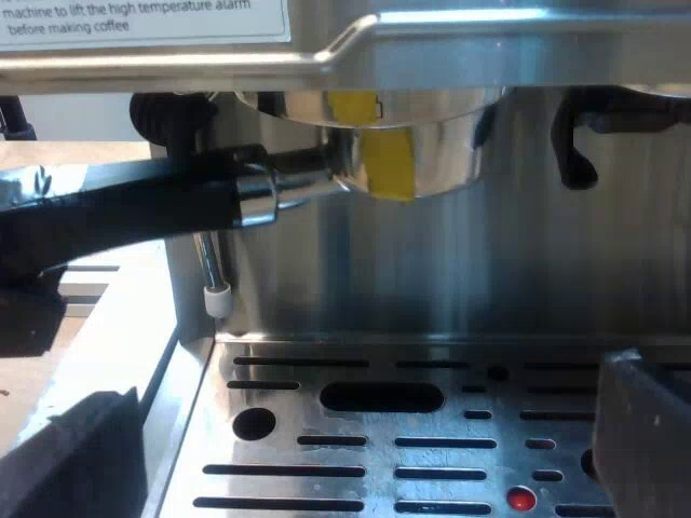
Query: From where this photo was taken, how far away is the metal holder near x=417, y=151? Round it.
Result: Roughly 19 centimeters.
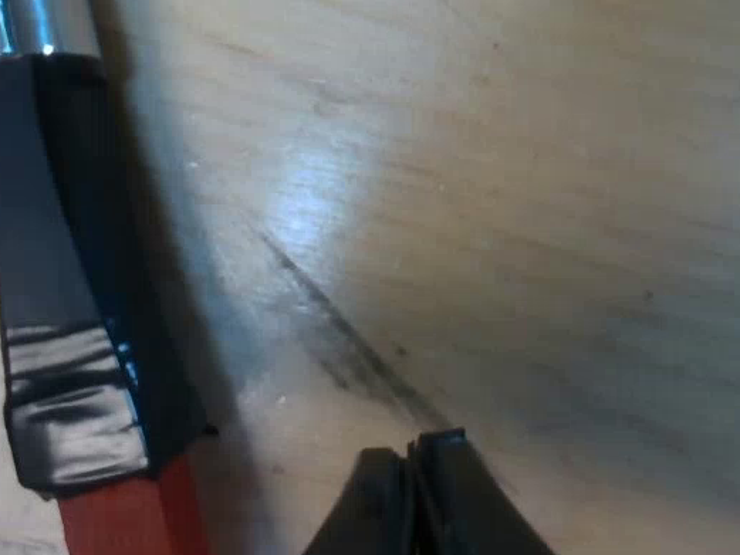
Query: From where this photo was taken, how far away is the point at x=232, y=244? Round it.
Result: Roughly 17 centimeters.
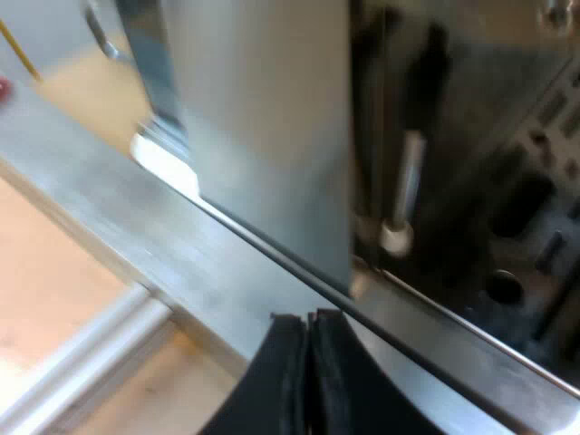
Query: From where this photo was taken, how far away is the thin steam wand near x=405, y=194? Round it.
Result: Roughly 24 centimeters.
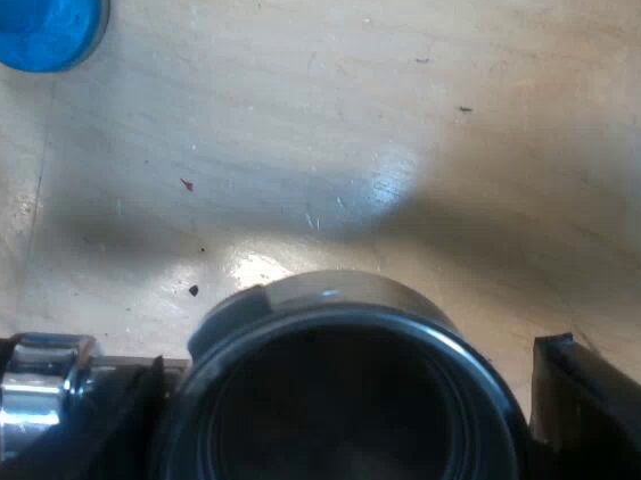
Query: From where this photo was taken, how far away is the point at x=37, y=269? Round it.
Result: Roughly 27 centimeters.
